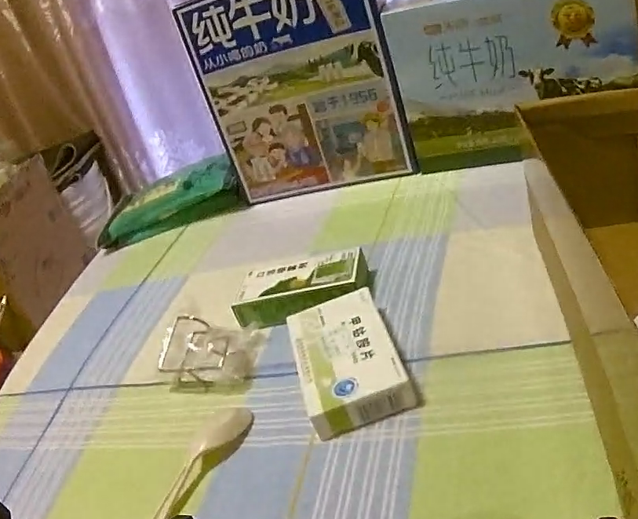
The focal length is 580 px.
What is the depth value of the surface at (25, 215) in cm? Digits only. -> 136.5
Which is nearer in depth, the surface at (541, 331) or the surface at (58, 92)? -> surface at (541, 331)
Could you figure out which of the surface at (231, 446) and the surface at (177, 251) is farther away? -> surface at (177, 251)
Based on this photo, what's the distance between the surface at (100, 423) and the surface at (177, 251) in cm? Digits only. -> 28.0
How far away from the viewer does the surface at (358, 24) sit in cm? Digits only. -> 61.3
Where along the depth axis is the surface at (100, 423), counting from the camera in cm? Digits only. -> 49.1
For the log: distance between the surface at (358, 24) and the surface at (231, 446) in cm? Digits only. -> 45.3
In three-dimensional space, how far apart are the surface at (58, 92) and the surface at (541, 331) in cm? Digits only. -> 181.9
